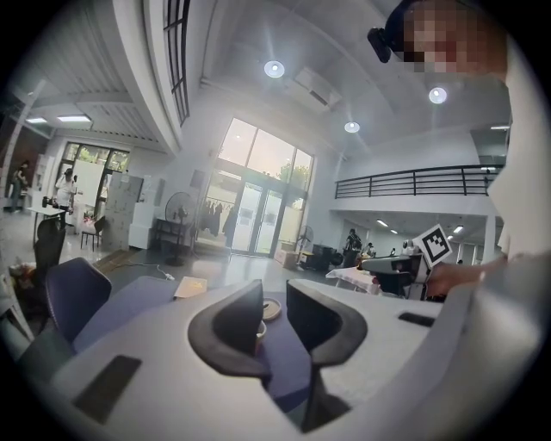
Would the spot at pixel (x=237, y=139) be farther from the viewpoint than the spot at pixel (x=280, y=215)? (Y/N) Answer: N
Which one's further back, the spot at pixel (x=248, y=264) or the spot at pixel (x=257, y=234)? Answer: spot at pixel (x=257, y=234)
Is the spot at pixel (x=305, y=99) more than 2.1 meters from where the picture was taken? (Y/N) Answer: Y
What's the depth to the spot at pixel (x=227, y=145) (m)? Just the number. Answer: 3.52
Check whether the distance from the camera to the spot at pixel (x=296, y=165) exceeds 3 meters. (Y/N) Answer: Y
